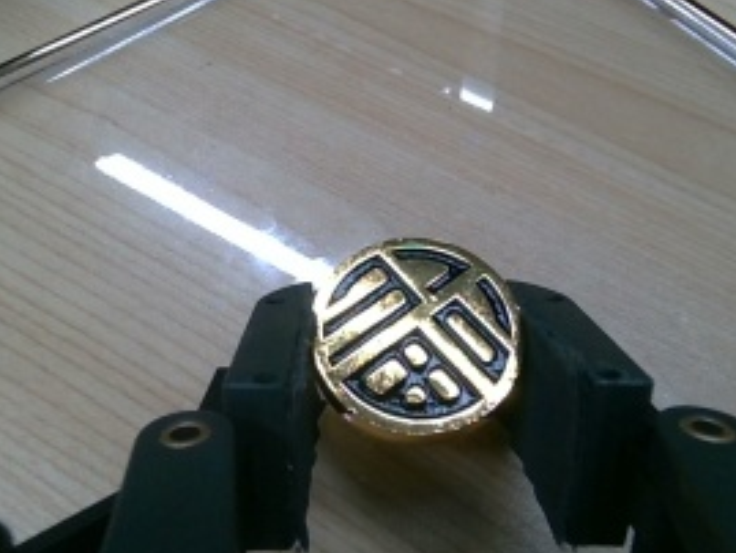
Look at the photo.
Which one is more distant from the lens: point (x=515, y=67) or point (x=575, y=464)?
Answer: Point (x=515, y=67)
point (x=387, y=162) vs point (x=521, y=392), which is further away
Answer: Point (x=387, y=162)
Please report the distance between the lens and point (x=545, y=146). Roughly is fine.
Answer: 0.14 meters
